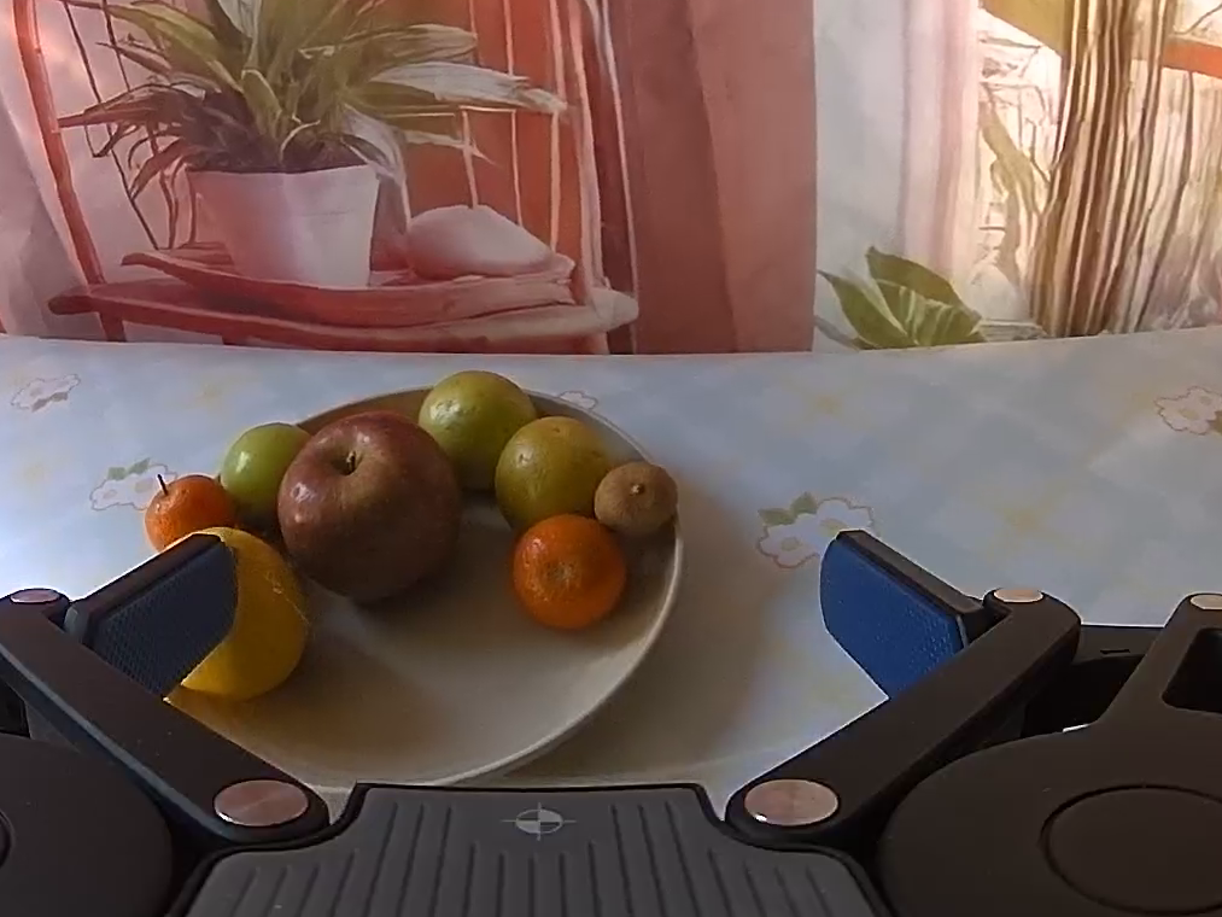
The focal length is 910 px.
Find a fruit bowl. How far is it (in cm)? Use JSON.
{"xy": [438, 685], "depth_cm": 28.0}
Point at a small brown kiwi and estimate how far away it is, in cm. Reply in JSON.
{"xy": [639, 495], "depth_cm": 29.2}
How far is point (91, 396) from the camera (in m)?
0.473
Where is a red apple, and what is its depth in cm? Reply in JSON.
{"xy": [372, 500], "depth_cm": 28.8}
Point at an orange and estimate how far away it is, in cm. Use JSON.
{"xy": [566, 571], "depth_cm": 28.2}
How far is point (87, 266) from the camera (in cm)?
64.9
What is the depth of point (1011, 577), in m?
0.281
